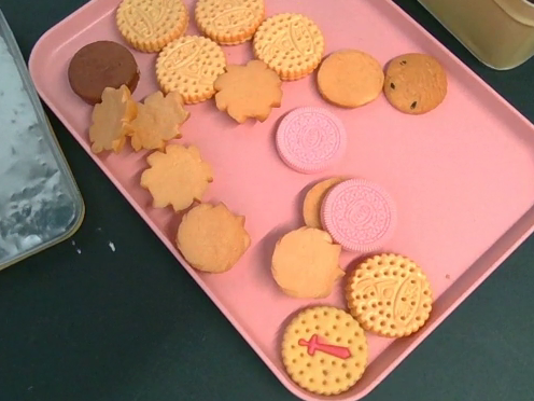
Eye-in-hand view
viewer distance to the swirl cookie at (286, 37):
30.8 cm
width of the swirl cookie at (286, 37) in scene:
4.8 cm
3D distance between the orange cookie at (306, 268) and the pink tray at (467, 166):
12.4 cm
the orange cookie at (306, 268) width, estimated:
3.8 cm
